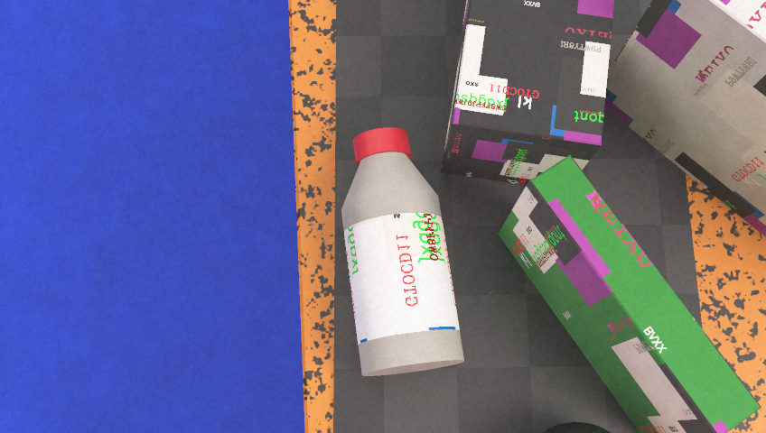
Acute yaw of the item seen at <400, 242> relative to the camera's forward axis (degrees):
9
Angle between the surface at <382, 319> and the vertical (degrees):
61
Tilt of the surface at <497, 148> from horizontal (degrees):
90
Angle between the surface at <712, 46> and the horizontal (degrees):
90
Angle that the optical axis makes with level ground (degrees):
75
